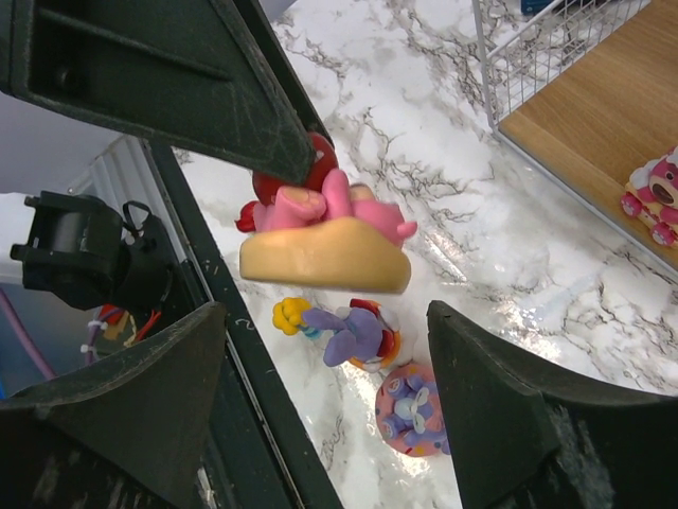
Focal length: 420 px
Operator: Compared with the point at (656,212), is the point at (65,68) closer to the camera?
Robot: Yes
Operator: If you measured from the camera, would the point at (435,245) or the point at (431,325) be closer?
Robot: That would be the point at (431,325).
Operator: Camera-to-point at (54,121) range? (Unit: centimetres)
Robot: Close to 55.7 cm.
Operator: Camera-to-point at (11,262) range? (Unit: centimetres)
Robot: Estimated at 31.9 cm.
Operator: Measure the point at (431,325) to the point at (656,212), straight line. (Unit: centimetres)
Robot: Roughly 21.1 cm.
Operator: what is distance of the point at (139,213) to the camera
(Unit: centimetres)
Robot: About 52.2 cm from the camera.
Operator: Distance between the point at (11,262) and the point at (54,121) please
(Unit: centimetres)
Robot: Looks like 33.1 cm.
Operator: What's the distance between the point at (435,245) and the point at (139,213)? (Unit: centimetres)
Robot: Approximately 37.9 cm.
